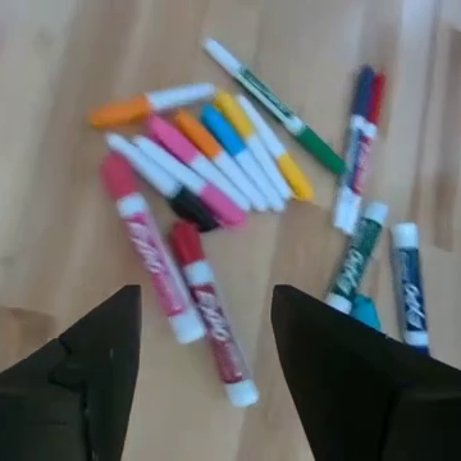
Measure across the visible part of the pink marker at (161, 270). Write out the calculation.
Actual size ≈ 11.9 cm
Endpoints: (108, 156), (193, 339)
Apparent size = √((193 − 108)² + (339 − 156)²) = 202 px
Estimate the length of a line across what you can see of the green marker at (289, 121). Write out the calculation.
Actual size ≈ 13.8 cm
Endpoints: (205, 40), (343, 172)
Apparent size = √((343 − 205)² + (172 − 40)²) = 191 px
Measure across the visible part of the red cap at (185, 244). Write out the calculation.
Actual size ≈ 2.6 cm
Endpoints: (179, 222), (191, 262)
Apparent size = √((191 − 179)² + (262 − 222)²) = 42 px
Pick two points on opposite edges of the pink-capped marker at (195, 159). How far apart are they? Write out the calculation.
Actual size ≈ 8.7 cm
Endpoints: (149, 118), (249, 208)
Apparent size = √((249 − 149)² + (208 − 118)²) = 135 px
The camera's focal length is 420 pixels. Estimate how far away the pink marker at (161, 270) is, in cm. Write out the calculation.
Depth = focal length × actual size / apparent size = 420 × 11.9 / 202 = 24.7 cm
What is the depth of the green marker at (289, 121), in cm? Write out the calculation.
Depth = focal length × actual size / apparent size = 420 × 13.8 / 191 = 30.3 cm
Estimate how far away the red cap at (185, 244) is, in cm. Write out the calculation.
Depth = focal length × actual size / apparent size = 420 × 2.6 / 42 = 26.0 cm
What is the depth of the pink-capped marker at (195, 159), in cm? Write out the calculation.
Depth = focal length × actual size / apparent size = 420 × 8.7 / 135 = 27.1 cm
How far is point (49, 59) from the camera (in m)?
0.246
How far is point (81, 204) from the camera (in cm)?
24.5
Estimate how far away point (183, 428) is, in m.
0.254
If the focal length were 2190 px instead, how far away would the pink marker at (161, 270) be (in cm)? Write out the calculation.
Depth = focal length × actual size / apparent size = 2190 × 11.9 / 202 = 129.0 cm
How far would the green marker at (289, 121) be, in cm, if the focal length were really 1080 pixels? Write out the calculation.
Depth = focal length × actual size / apparent size = 1080 × 13.8 / 191 = 78.0 cm
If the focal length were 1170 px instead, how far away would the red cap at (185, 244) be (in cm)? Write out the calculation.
Depth = focal length × actual size / apparent size = 1170 × 2.6 / 42 = 72.4 cm
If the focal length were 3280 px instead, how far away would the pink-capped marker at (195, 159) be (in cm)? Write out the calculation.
Depth = focal length × actual size / apparent size = 3280 × 8.7 / 135 = 211.4 cm
